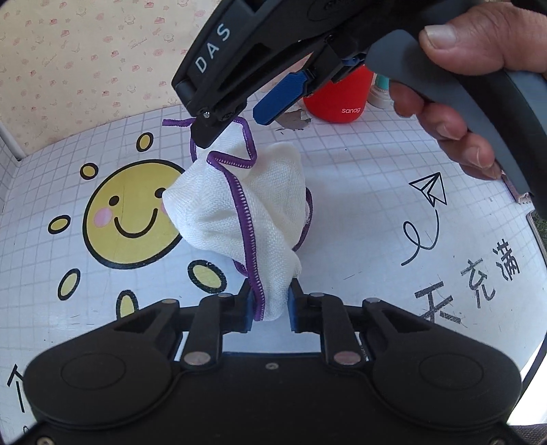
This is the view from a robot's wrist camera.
**Question:** Where in the image do you see the white grid covering, and how far from the camera (in mm)? Don't guess: give "null" if it isn't shown.
**Answer:** <342, 205>, 219 millimeters

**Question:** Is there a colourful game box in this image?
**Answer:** no

